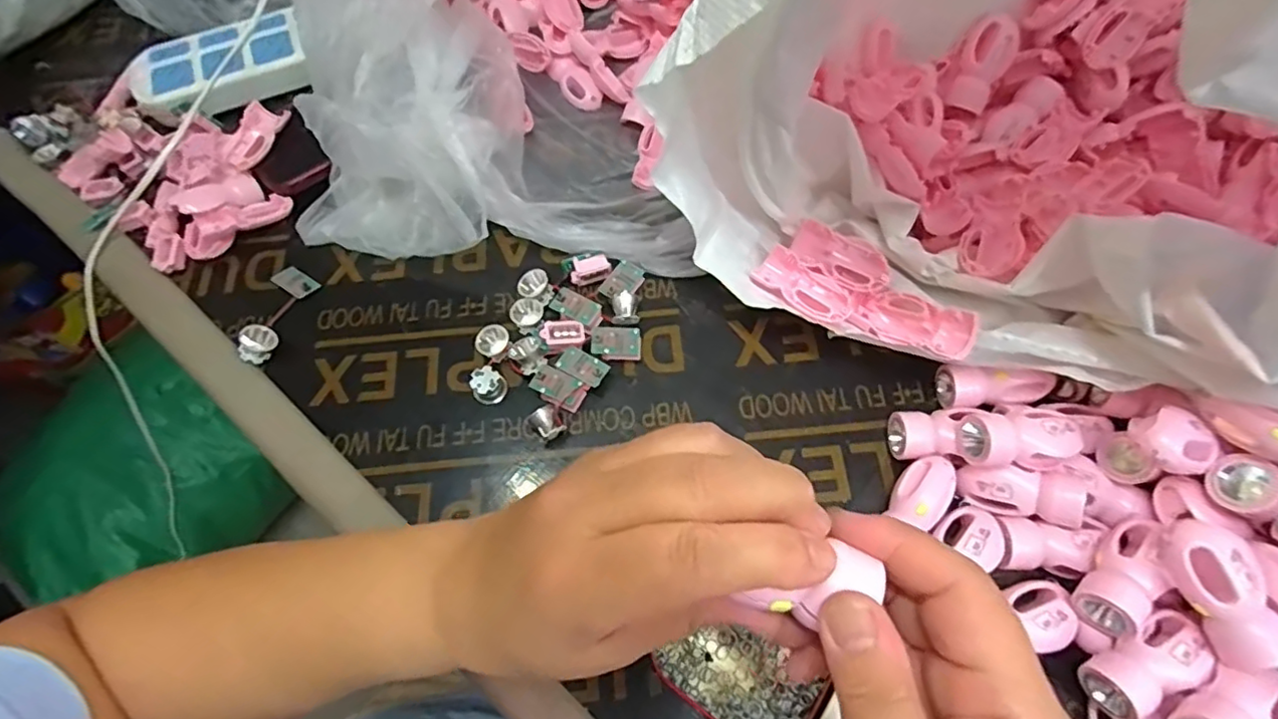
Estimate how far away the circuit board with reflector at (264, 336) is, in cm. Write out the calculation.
Endpoints: (303, 272), (241, 360)
Real size ≈ 7.8 cm
Size in the image = √((303 − 241)² + (360 − 272)²) = 108 px
Focal length ≈ 610 px
Distance from the camera = focal length × real size ÷ size in the image = 610 × 7.8 ÷ 108 = 44.1 cm
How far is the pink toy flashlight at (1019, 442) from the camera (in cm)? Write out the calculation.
Endpoints: (955, 438), (1083, 438)
Real size ≈ 7.5 cm
Size in the image = 1083 − 955 = 128 px
Distance from the camera = focal length × real size ÷ size in the image = 610 × 7.5 ÷ 128 = 35.7 cm
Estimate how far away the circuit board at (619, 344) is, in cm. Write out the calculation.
Endpoints: (590, 343), (641, 344)
Real size ≈ 3.6 cm
Size in the image = √((641 − 590)² + (344 − 343)²) = 51 px
Distance from the camera = focal length × real size ÷ size in the image = 610 × 3.6 ÷ 51 = 43.1 cm
